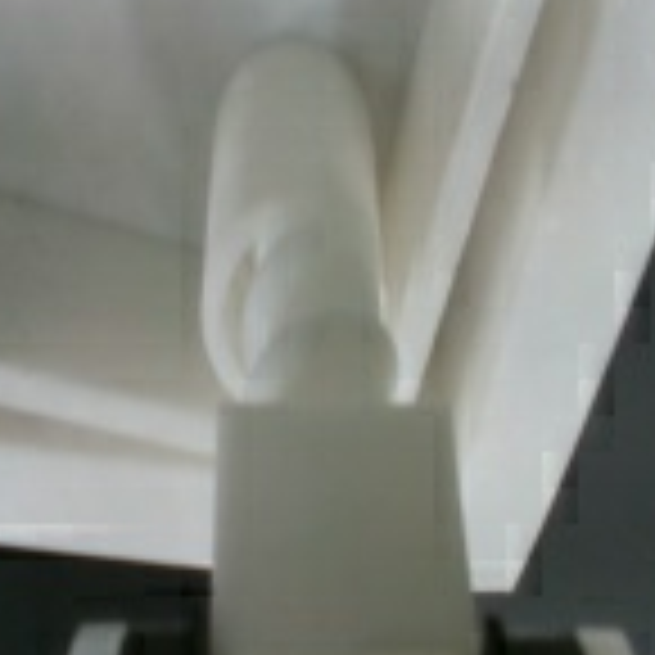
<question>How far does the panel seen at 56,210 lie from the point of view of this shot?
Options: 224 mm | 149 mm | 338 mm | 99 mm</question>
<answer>149 mm</answer>
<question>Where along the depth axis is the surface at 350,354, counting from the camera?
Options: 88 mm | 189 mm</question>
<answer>88 mm</answer>
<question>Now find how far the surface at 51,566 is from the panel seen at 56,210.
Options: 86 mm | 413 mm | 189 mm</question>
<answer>86 mm</answer>
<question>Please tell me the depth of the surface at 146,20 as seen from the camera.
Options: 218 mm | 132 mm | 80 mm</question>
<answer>132 mm</answer>
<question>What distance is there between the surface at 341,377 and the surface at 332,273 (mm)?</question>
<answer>9 mm</answer>
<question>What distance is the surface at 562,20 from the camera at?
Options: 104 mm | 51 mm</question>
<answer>104 mm</answer>
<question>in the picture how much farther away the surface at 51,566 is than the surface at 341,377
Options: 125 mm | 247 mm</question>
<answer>125 mm</answer>
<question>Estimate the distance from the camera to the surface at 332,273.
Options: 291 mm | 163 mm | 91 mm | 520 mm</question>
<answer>91 mm</answer>
